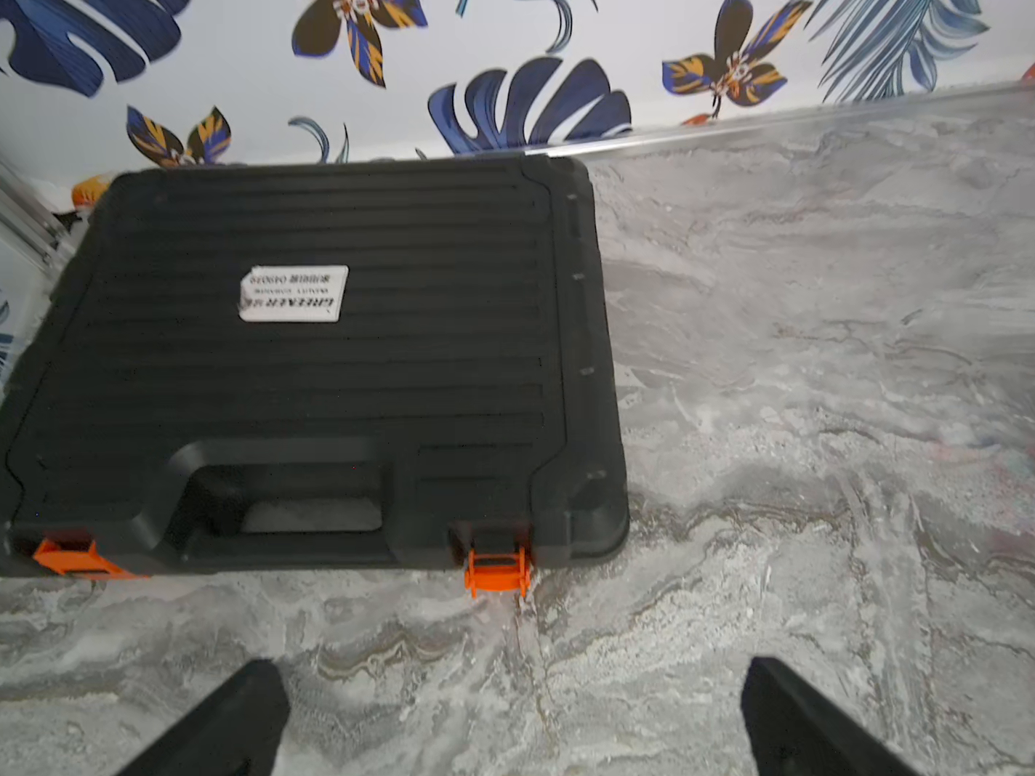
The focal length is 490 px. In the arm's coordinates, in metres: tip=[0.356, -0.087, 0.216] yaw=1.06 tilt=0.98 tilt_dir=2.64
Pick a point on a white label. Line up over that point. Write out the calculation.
White label: at (280, 292)
Going straight down, the gripper lands at: (519, 698)
Error right in the picture: about -0.150 m
Error up in the picture: about 0.210 m
Picture right, in the arm's axes = (cos(yaw), sin(yaw)) = (cos(1.06), sin(1.06)) = (0.489, 0.872)
Picture up, in the arm's axes = (-sin(yaw), cos(yaw)) = (-0.872, 0.489)
Move = error right * picture right + error up * picture up = -0.150 * (0.489, 0.872) + 0.210 * (-0.872, 0.489) = (-0.256, -0.028) m
Target = tip + move = (0.356, -0.087) + (-0.256, -0.028) = (0.100, -0.115) m
Distance to move = sqrt((-0.256)^2 + (-0.028)^2) = 0.258 m
Lined up to begin with (within 0.02 m)? 0.258 >= 0.02, so no
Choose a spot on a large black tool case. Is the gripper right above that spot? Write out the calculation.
Large black tool case: at (314, 376)
Going straight down, the gripper lands at: (519, 698)
Error right in the picture: about -0.116 m
Error up in the picture: about 0.149 m
Picture right, in the arm's axes = (cos(yaw), sin(yaw)) = (cos(1.06), sin(1.06)) = (0.489, 0.872)
Picture up, in the arm's axes = (-sin(yaw), cos(yaw)) = (-0.872, 0.489)
Move = error right * picture right + error up * picture up = -0.116 * (0.489, 0.872) + 0.149 * (-0.872, 0.489) = (-0.187, -0.028) m
Target = tip + move = (0.356, -0.087) + (-0.187, -0.028) = (0.169, -0.115) m
Distance to move = sqrt((-0.187)^2 + (-0.028)^2) = 0.189 m
Lined up (within 0.02 m)? 0.189 >= 0.02, so no
